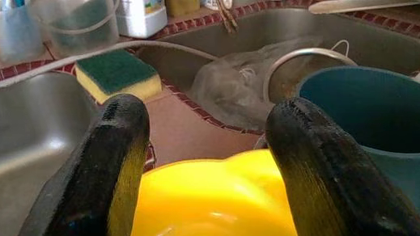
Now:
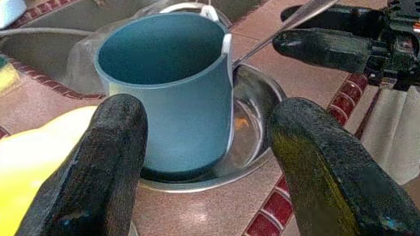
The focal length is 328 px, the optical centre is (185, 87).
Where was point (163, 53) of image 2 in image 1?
[344, 108]
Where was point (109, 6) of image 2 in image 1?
[238, 35]
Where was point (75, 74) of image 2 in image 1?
[200, 96]
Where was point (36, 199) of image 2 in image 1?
on the gripper
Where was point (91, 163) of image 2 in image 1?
on the gripper
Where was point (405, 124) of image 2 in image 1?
out of view
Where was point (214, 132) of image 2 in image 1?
hidden
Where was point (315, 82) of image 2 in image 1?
out of view
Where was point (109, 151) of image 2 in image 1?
on the gripper
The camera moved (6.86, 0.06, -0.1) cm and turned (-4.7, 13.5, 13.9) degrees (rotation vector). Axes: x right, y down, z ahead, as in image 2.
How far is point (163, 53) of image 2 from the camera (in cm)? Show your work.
Match in image 1: (344, 108)
Lens distortion: small
With the camera's turn undone = (344, 108) rotated by (4.7, -13.5, -13.9) degrees = (255, 54)
Parallax in x = 255 - 163 = 92 px
Pixels from centre = 255 - 185 = 70 px
Depth = (focal length * move right - pixels from centre * move ahead) / parallax = (328 * 6.86 - 70 * (-0.1)) / 92 = (2250.08 - (-7)) / 92 = 2257.08 / 92 = 24.5 cm
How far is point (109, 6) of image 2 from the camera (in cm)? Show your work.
Match in image 1: (238, 35)
Lens distortion: small
With the camera's turn undone = (238, 35) rotated by (4.7, -13.5, -13.9) degrees = (144, 5)
Parallax in x = 144 - 109 = 35 px
Pixels from centre = 144 - 185 = -41 px
Depth = (focal length * move right - pixels from centre * move ahead) / parallax = (328 * 6.86 - (-41) * (-0.1)) / 35 = (2250.08 - 4.1) / 35 = 2245.98 / 35 = 64.2 cm
